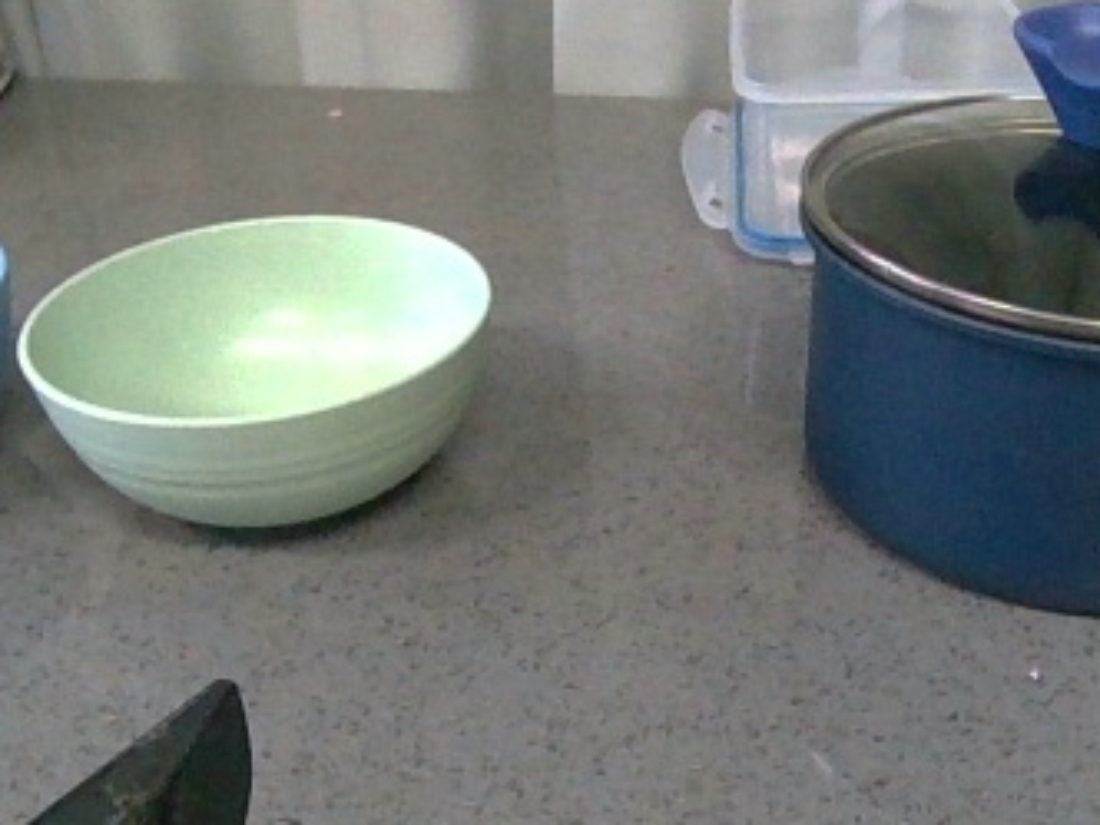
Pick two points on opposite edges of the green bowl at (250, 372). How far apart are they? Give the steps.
Real size ≈ 12.4 cm
Edges: (24, 371), (478, 371)
Apparent size = 478 − 24 = 454 px
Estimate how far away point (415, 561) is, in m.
0.37
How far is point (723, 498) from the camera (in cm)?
40.1
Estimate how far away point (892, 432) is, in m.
0.35
